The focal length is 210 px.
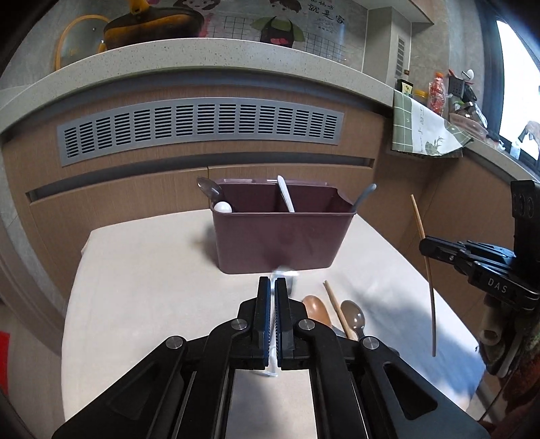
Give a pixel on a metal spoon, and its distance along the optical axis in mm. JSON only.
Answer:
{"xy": [352, 316], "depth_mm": 242}

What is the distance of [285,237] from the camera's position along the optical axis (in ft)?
0.850

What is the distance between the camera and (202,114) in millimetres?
301

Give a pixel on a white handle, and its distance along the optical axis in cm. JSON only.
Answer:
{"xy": [284, 194], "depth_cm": 29.3}

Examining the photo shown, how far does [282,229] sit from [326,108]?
0.992 ft

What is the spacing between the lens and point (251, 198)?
11.77 inches

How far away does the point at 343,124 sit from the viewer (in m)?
0.414

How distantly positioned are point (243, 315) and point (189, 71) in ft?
1.168

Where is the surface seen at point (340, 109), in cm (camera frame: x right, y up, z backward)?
(15.3, 26.4, -38.8)

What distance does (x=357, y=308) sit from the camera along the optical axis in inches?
10.01

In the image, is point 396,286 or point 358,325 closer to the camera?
point 358,325

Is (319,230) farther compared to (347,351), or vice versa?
(319,230)

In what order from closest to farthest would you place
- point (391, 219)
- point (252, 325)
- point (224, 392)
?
1. point (224, 392)
2. point (252, 325)
3. point (391, 219)

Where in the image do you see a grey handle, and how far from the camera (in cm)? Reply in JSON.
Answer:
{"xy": [364, 195], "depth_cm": 24.8}

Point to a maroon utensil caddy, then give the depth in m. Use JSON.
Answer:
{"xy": [280, 237], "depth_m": 0.258}

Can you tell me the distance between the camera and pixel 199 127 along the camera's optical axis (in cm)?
31.2

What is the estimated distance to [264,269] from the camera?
0.292 m

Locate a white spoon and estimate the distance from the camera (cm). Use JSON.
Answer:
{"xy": [224, 207], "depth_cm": 23.1}

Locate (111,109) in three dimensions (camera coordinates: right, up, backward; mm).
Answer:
(-263, 196, -223)

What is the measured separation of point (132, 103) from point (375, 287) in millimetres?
494

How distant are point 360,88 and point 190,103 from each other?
0.347 m

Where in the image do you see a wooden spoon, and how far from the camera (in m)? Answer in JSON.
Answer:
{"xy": [315, 309], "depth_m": 0.238}

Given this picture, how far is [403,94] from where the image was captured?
38.2 centimetres
